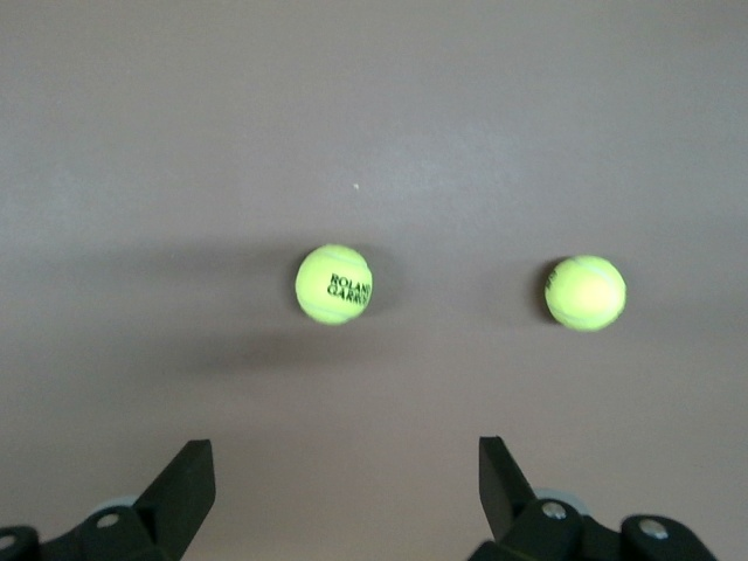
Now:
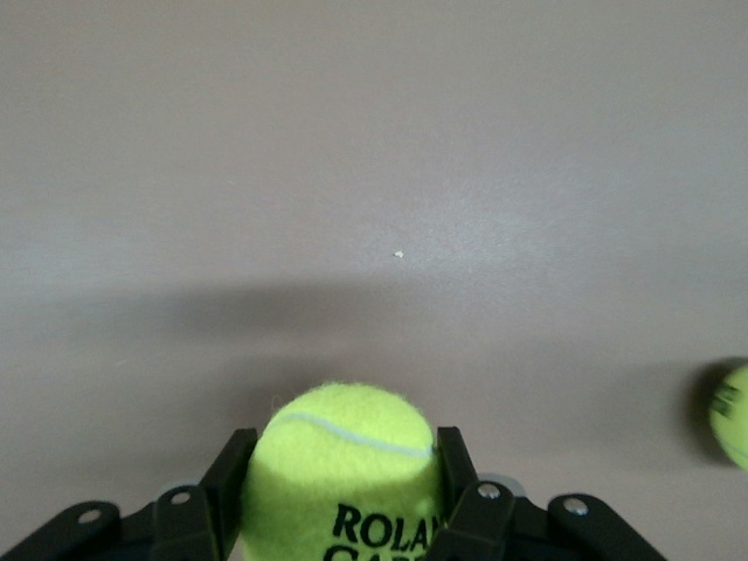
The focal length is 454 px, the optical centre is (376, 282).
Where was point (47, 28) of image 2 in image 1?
[113, 21]
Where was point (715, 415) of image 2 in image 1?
[546, 289]
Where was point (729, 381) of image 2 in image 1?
[555, 269]
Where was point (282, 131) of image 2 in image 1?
[279, 101]
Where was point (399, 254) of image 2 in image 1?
[356, 186]
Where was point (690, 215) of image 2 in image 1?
[542, 165]
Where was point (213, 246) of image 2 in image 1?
[233, 178]
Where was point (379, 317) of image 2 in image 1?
[343, 227]
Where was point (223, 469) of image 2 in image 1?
on the gripper
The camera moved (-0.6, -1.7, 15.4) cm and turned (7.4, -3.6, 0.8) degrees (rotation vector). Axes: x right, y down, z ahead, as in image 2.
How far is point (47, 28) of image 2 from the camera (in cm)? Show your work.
Match in image 1: (113, 21)
Lens distortion: small
Corrected for the turn = (113, 21) rotated by (-7.4, 3.6, -0.8) degrees = (161, 104)
Disparity in x = 161 − 47 = 114 px
Pixels from centre = 161 − 376 = -215 px
Depth = (focal length × move right − pixels from centre × move ahead) / disparity = (454 × (-0.6) − (-215) × 15.4) / 114 = (-272.4 − (-3311)) / 114 = 3038.6 / 114 = 26.7 cm
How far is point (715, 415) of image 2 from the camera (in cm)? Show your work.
Match in image 1: (546, 289)
Lens distortion: small
Corrected for the turn = (546, 289) rotated by (-7.4, 3.6, -0.8) degrees = (582, 346)
Disparity in x = 582 − 715 = -133 px
Pixels from centre = 582 − 376 = 206 px
Depth = (focal length × move right − pixels from centre × move ahead) / disparity = (454 × (-0.6) − 206 × 15.4) / (-133) = (-272.4 − 3172.4) / (-133) = -3444.8 / (-133) = 25.9 cm
